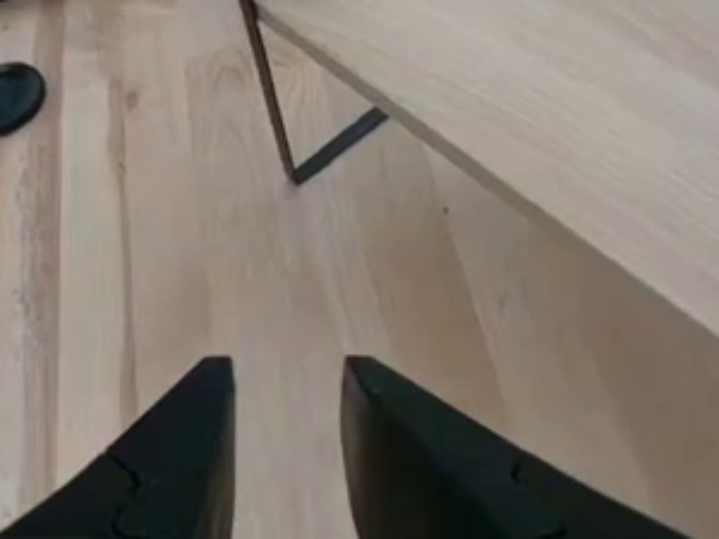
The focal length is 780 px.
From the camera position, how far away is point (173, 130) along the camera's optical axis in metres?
0.511

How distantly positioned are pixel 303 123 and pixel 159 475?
0.447 metres

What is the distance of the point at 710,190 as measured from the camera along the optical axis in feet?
0.903

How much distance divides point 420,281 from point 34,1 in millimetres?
410

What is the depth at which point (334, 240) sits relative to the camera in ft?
1.490

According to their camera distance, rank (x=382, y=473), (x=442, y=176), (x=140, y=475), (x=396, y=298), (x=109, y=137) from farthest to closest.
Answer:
(x=109, y=137) → (x=442, y=176) → (x=396, y=298) → (x=382, y=473) → (x=140, y=475)

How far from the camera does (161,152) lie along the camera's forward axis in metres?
0.502

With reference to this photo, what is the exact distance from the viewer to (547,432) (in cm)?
38.9

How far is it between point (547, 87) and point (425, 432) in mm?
245

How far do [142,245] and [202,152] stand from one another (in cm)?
7.7

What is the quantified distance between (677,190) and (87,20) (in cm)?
46.8

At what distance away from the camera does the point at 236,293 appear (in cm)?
44.3

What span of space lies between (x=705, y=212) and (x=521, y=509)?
0.747ft

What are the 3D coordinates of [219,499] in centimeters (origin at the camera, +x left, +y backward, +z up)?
(1.5, -7.9, -2.4)

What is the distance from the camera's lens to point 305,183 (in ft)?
1.564

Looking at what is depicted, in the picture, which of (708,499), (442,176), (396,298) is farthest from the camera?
(442,176)

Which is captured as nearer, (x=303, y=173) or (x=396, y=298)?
(x=396, y=298)

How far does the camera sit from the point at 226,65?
0.535 m

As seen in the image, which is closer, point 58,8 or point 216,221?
point 216,221

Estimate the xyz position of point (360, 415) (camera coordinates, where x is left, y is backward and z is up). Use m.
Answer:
(0.000, -0.095, -0.018)

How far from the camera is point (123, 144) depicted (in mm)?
508

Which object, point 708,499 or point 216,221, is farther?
point 216,221

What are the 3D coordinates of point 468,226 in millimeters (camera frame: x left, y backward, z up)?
(-58, -450, 24)
